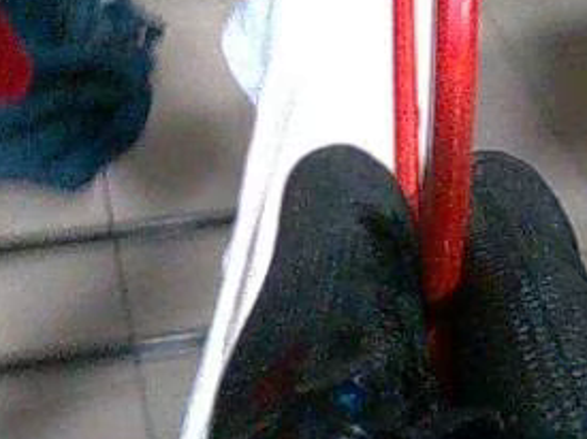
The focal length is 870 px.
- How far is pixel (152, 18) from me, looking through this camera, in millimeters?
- ~1135 millimeters
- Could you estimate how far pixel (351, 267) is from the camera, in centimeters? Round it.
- ~7 centimeters
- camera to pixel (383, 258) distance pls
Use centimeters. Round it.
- ~7 centimeters
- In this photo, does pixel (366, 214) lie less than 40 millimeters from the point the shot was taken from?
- no
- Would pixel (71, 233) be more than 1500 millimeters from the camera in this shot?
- no
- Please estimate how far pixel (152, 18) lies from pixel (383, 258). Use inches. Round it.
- ~44 inches
